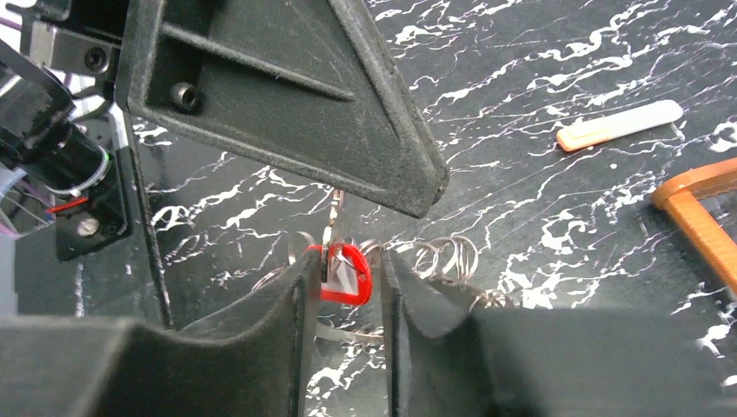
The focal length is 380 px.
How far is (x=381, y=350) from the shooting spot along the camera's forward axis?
284 millimetres

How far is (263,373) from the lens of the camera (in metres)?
0.08

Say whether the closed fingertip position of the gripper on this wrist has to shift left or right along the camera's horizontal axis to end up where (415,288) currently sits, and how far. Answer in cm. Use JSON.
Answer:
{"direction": "right", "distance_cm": 2.0}

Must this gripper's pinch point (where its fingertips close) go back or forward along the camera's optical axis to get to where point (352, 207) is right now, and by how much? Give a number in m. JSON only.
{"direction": "forward", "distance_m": 0.204}

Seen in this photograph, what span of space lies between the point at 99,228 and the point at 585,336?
0.44 m

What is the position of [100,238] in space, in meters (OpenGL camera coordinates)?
(-0.262, -0.025, -0.364)

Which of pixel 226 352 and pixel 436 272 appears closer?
pixel 226 352

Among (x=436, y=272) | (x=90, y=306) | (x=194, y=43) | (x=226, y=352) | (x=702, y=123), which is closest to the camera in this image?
(x=226, y=352)

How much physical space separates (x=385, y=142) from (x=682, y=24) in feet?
1.72

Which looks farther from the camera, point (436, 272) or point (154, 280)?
point (154, 280)

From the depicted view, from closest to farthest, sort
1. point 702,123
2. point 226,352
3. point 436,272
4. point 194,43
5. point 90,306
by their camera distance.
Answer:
point 226,352 → point 194,43 → point 436,272 → point 90,306 → point 702,123

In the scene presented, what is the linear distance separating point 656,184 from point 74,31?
0.40m

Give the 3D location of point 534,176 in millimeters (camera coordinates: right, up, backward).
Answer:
(152, 33, -347)

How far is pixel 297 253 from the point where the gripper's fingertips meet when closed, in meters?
0.19

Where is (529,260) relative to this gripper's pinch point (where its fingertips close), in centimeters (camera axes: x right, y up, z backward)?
(13.9, -2.2, -15.8)

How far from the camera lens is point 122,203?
1.250 feet

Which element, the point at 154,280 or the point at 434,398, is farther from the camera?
the point at 154,280

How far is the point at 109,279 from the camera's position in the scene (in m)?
0.35

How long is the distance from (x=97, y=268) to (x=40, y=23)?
13.42 inches

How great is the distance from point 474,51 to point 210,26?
407 mm

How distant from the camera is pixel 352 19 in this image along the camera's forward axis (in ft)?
0.30

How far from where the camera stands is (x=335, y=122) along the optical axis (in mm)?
100

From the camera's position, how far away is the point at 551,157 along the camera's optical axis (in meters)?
0.36

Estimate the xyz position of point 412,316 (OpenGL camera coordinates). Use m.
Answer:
(0.009, -0.022, -0.081)

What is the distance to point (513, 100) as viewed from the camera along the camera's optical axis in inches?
15.68

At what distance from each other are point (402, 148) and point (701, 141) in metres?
0.39

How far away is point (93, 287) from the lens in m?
0.34
